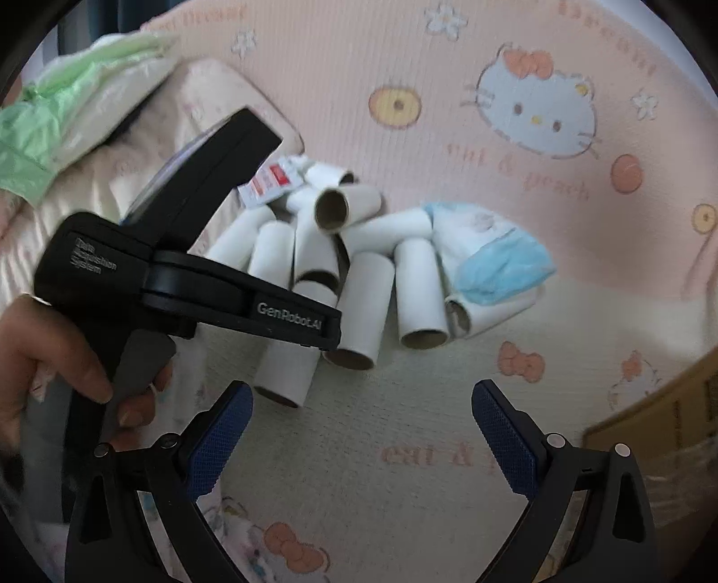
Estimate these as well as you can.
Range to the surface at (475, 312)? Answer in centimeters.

About 22.2 centimetres from the camera.

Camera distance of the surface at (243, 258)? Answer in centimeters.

25.9 centimetres, roughly.

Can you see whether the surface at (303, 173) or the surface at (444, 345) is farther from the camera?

The surface at (303, 173) is further.

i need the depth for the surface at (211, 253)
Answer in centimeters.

It's about 24.9 centimetres away.

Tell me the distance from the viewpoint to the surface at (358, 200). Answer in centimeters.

The camera is 26.3 centimetres from the surface at (358, 200).

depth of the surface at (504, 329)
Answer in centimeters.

Looks like 24.2 centimetres.

